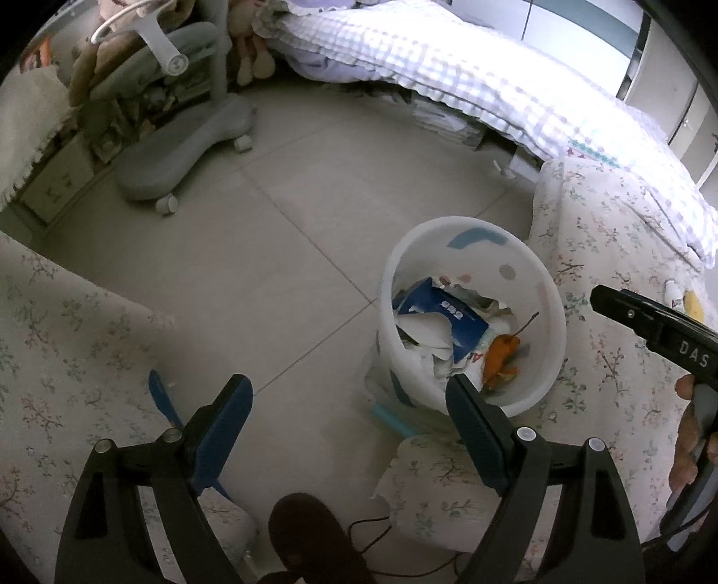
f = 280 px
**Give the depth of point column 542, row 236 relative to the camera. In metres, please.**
around 0.338 metres

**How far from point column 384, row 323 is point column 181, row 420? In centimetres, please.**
around 47.3 centimetres

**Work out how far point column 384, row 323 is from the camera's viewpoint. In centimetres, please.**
around 19.4 centimetres

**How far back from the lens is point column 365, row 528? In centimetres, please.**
around 35.7 centimetres

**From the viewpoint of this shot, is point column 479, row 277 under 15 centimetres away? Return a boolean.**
false

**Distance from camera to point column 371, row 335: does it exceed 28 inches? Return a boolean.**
false

